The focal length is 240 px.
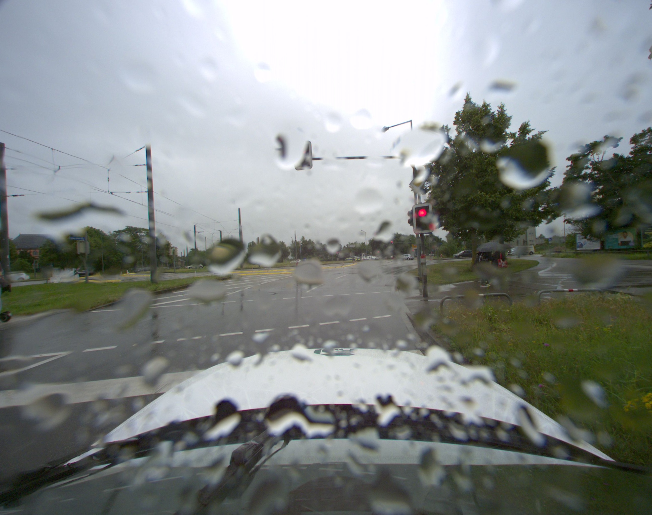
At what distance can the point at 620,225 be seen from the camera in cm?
3153

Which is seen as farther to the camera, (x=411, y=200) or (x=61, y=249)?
(x=61, y=249)

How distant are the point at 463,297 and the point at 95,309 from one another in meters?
10.6

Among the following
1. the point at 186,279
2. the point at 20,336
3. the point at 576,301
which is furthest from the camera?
the point at 186,279

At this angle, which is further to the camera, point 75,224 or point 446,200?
point 75,224

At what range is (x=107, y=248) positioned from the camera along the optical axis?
2816 inches

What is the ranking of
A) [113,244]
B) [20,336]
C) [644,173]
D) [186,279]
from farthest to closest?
[113,244] > [644,173] > [186,279] > [20,336]

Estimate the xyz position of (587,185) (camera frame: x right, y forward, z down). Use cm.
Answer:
(3688, 3498, -999)

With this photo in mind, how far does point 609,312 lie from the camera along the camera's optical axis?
4.35 metres

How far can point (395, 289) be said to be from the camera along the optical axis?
10542 mm

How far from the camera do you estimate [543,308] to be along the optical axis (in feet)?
15.7

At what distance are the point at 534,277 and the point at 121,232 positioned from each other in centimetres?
9377

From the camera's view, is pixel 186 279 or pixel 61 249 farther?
pixel 61 249

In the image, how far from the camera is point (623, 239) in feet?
105

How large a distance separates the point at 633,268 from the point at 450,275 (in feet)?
30.2

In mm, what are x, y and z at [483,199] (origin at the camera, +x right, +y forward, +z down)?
(8696, 13868, -3199)

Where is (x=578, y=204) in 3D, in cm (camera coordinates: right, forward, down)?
(3735, 3676, -767)

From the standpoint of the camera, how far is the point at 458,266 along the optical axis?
22854 millimetres

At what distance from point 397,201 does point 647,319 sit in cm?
624

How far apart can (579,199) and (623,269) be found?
31992 mm

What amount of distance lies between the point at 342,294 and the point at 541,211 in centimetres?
2321

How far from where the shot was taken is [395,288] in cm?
1073

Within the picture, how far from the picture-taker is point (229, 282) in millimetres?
15066
